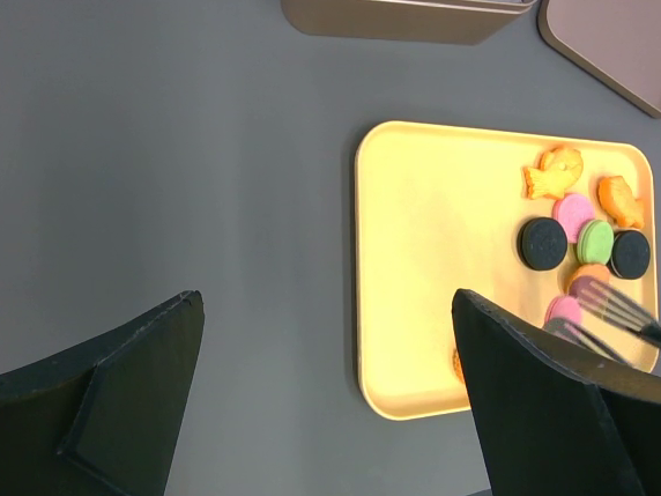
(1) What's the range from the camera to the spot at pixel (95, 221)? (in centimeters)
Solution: 27.4
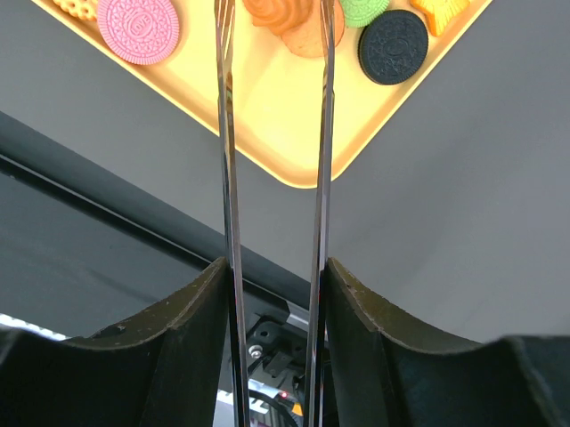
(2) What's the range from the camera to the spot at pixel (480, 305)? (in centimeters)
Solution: 36.6
